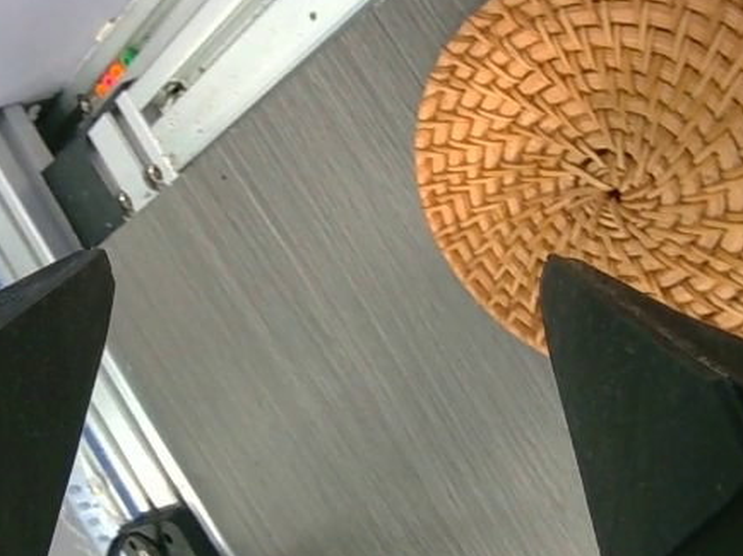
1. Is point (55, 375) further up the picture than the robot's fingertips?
No.
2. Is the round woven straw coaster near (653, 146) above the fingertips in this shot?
Yes.
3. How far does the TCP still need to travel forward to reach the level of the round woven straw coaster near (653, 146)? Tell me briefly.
Looks like 3 cm.
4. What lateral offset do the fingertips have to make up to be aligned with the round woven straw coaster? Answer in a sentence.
That's 7 cm right.
